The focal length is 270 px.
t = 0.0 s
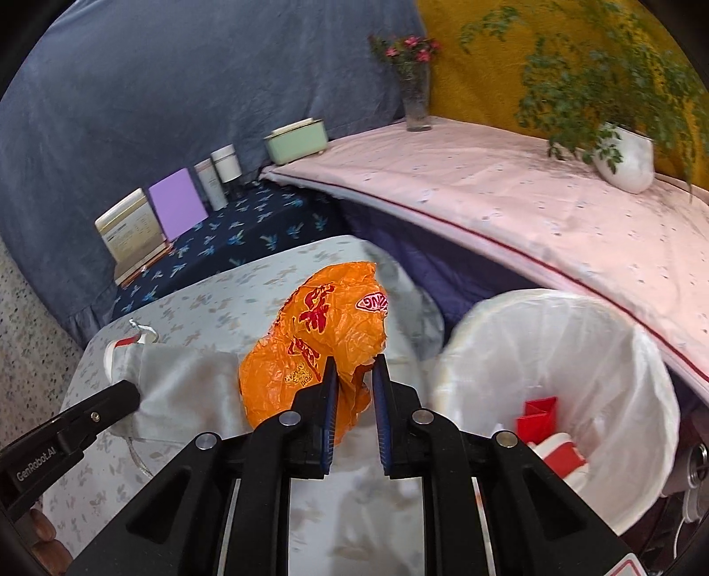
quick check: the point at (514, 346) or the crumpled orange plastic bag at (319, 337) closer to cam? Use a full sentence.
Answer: Between the point at (514, 346) and the crumpled orange plastic bag at (319, 337), the one closer to the camera is the crumpled orange plastic bag at (319, 337).
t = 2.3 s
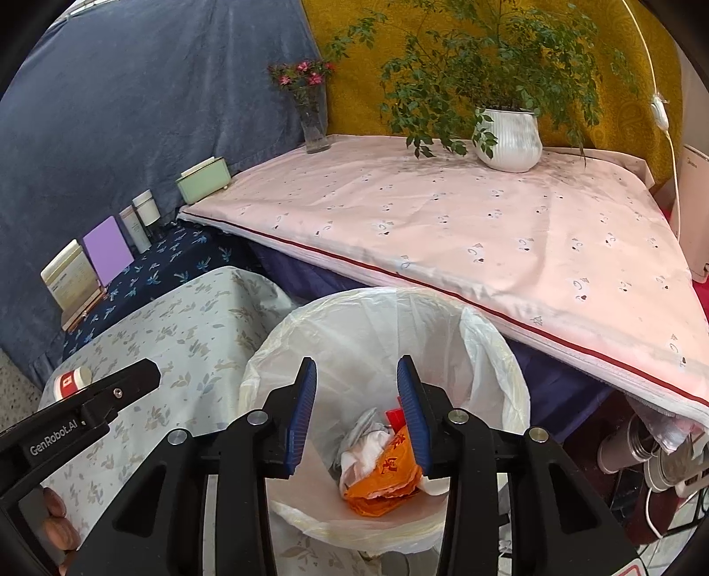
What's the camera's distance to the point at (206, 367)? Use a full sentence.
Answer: Seen from the camera, the point at (206, 367) lies at a depth of 27.3 centimeters.
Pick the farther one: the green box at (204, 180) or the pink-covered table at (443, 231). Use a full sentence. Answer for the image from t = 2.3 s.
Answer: Checking the green box at (204, 180) against the pink-covered table at (443, 231), the farther from the camera turns out to be the green box.
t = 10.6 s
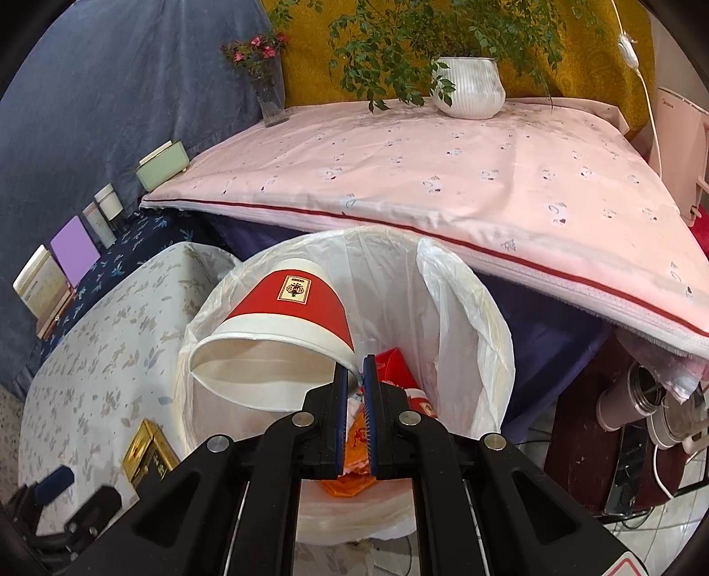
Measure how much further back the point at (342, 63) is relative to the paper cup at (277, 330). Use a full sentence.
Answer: The difference in camera distance, the point at (342, 63) minus the paper cup at (277, 330), is 59.0 centimeters.
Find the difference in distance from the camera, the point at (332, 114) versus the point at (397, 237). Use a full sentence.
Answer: The additional distance from the camera to the point at (332, 114), beyond the point at (397, 237), is 47.4 centimeters.
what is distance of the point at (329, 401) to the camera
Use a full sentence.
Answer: The point at (329, 401) is at a depth of 8.9 centimeters.
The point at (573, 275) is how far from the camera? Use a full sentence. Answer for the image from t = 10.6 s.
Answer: Seen from the camera, the point at (573, 275) lies at a depth of 14.9 centimeters.
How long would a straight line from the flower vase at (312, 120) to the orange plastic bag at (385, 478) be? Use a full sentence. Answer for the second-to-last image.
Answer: Taking depth into account, the flower vase at (312, 120) and the orange plastic bag at (385, 478) are 113.1 centimeters apart.
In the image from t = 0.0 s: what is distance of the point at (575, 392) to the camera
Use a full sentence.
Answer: The depth of the point at (575, 392) is 25.5 centimeters.
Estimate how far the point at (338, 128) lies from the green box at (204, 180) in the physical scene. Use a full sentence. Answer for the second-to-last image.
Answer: The green box at (204, 180) and the point at (338, 128) are 60.5 centimeters apart.
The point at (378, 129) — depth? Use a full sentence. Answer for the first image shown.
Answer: Measured from the camera, the point at (378, 129) is 96.3 centimeters away.
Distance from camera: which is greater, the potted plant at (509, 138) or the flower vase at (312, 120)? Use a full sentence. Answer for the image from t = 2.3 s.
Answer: Of the pair the potted plant at (509, 138) and the flower vase at (312, 120), the one farther out is the flower vase.
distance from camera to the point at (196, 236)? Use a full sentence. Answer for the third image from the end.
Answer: The range from the camera to the point at (196, 236) is 70.8 centimeters.
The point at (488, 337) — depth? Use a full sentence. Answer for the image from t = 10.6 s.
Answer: Relative to the camera, the point at (488, 337) sits at a depth of 14.7 centimeters.
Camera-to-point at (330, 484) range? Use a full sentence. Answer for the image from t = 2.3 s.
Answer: The depth of the point at (330, 484) is 29.7 centimeters.
